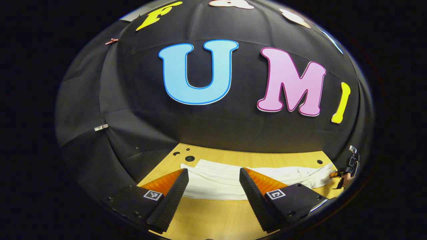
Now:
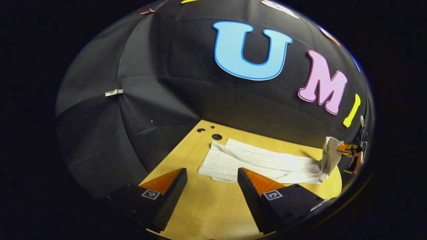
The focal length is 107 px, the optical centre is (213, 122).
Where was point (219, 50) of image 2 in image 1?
[167, 81]
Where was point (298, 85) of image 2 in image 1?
[256, 97]
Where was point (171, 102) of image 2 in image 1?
[148, 130]
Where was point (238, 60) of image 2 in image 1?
[185, 87]
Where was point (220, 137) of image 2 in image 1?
[192, 158]
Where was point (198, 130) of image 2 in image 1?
[174, 154]
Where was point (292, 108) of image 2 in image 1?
[257, 121]
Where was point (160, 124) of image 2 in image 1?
[144, 150]
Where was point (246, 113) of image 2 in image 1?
[211, 134]
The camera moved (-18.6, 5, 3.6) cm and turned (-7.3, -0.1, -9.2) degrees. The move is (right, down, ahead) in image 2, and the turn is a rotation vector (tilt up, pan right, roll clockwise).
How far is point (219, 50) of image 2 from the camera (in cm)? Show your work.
Same point in image 1: (167, 81)
Lens distortion: too large to triangulate
Depth ≈ 35.1 cm
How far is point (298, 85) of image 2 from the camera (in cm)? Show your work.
Same point in image 1: (256, 97)
Lens distortion: too large to triangulate
Depth ≈ 34.1 cm
